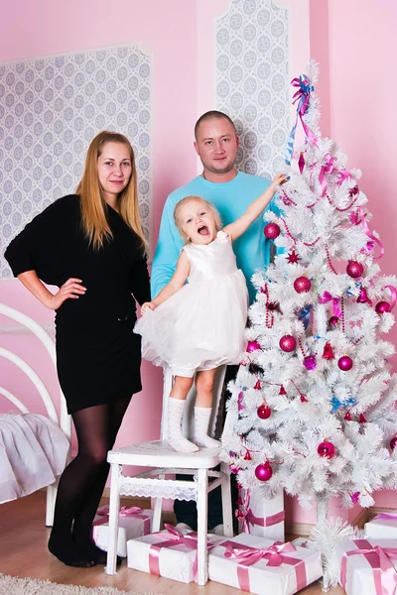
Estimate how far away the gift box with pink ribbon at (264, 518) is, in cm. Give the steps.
Edges: (259, 490), (259, 536)
Real span ~ 17.6 cm
Span in the image = 536 - 490 = 46 px
Focal length ~ 700 px
Depth = focal length * real span / span in the image = 700 * 17.6 / 46 = 267.8 cm
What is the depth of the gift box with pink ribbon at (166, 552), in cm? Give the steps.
Edges: (126, 546), (196, 560)
Real span ~ 24.5 cm
Span in the image = sqrt((196 - 126)**2 + (560 - 546)**2) = 71 px
Depth = focal length * real span / span in the image = 700 * 24.5 / 71 = 241.5 cm
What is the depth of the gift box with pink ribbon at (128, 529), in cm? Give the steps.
Edges: (92, 531), (150, 531)
Real span ~ 22.6 cm
Span in the image = 150 - 92 = 58 px
Depth = focal length * real span / span in the image = 700 * 22.6 / 58 = 272.8 cm
